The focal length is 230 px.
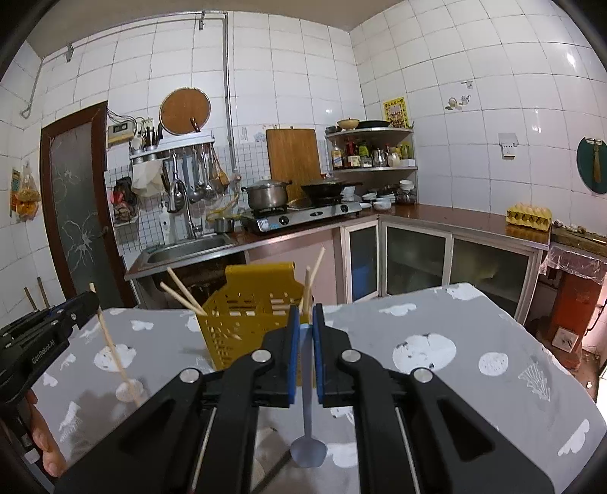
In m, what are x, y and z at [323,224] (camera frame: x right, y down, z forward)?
(0.107, -0.147, 1.332)

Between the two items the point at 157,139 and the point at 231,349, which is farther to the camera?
the point at 157,139

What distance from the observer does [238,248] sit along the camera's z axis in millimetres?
1090

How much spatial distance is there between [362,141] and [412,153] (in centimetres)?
43.9

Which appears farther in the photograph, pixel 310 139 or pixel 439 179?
pixel 310 139

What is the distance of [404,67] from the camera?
141.2 centimetres

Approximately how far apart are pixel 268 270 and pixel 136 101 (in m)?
1.692

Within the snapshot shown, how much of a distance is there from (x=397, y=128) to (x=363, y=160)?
1.310 ft

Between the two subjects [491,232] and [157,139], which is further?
[157,139]

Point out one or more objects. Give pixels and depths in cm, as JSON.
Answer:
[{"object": "pale blue spoon", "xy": [307, 448], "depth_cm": 15.0}, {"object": "yellow perforated utensil basket", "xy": [247, 327], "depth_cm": 27.5}]

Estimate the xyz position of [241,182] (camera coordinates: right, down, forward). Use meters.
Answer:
(-0.447, -0.479, 1.573)

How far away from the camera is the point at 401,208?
5.316 ft

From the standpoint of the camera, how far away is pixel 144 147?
3.707 feet

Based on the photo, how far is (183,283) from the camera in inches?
41.86

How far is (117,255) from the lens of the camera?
1.235 meters

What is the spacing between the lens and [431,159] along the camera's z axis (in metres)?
1.551

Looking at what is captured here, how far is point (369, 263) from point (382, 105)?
1471 millimetres

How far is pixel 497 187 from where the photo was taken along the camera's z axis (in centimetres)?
113.5
